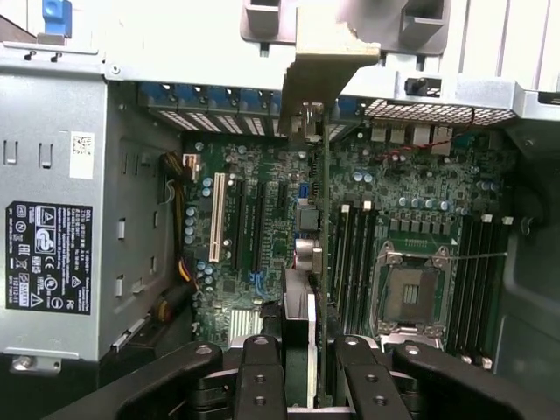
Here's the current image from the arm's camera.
Q: I want to know how far the surface at column 416, row 180 is from the camera. [meters] No need to be exact. Digits only.
A: 0.34
Q: Need depth of the surface at column 507, row 38 from the camera. [meters] No need to be exact. Digits only.
A: 0.35
Q: how far the surface at column 369, row 124 from the surface at column 409, row 299
[meters] No need to be exact. Digits only.
A: 0.18
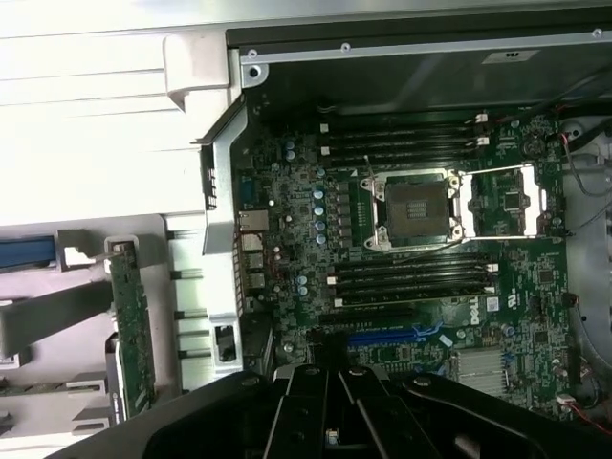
Q: I want to know how far the surface at column 103, row 125 is from the camera. [meters] No need to be exact. Digits only.
A: 0.37
Q: Need depth of the surface at column 295, row 54 from the camera. [meters] No need to be exact. Digits only.
A: 0.20
Q: how far the surface at column 209, row 283 from the surface at column 295, row 54
[meters] No need to be exact. Digits only.
A: 0.13
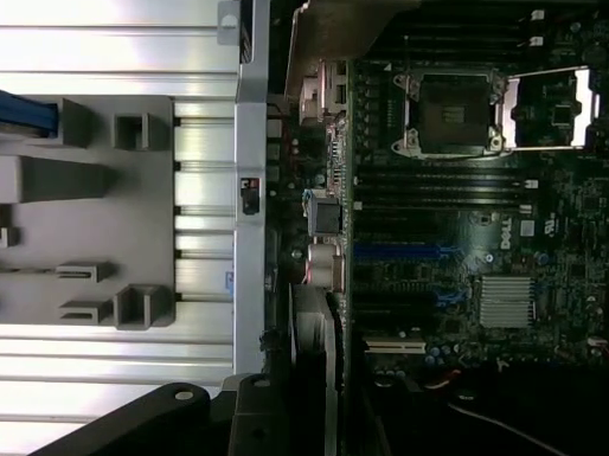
Q: I want to know how far the surface at column 239, row 299 is from the camera. [meters] No need to be exact. Digits only.
A: 0.26
Q: Need depth of the surface at column 563, row 70 from the camera. [meters] No need to be exact. Digits only.
A: 0.36
Q: how far the surface at column 563, row 70 from the surface at column 239, row 299
[meters] No need to be exact. Digits only.
A: 0.30
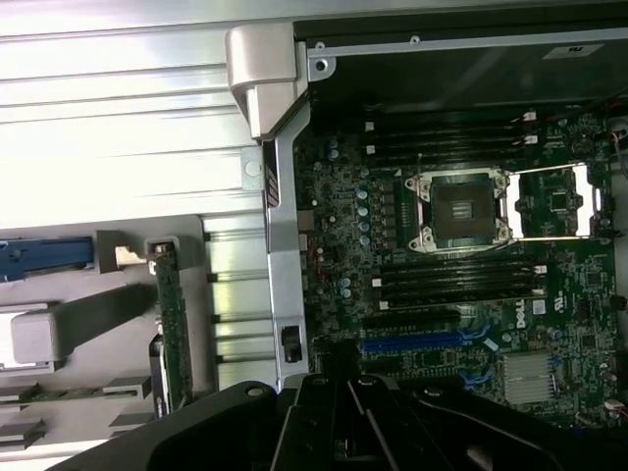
Q: I want to know how far the surface at column 532, row 349 is from the camera. [meters] No need to be exact. Digits only.
A: 0.36
Q: Need depth of the surface at column 362, row 348 from the camera. [meters] No need to be exact. Digits only.
A: 0.36
Q: how far the surface at column 532, row 349 from the surface at column 340, row 209
[meters] No need to be exact. Digits only.
A: 0.22
